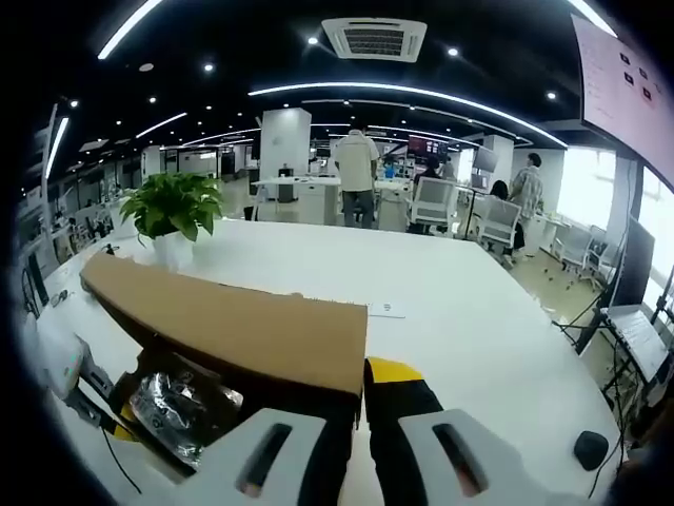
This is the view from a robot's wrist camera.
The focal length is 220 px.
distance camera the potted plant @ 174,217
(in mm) Approximately 451 millimeters.
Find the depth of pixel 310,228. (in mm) Depth: 964 millimeters.
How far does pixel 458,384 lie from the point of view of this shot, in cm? Close to 28.8 centimeters.
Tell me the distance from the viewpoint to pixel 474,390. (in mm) The depth is 272 millimeters.
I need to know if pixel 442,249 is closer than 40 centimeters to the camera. No
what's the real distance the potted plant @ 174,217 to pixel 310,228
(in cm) Close to 59.4 centimeters.
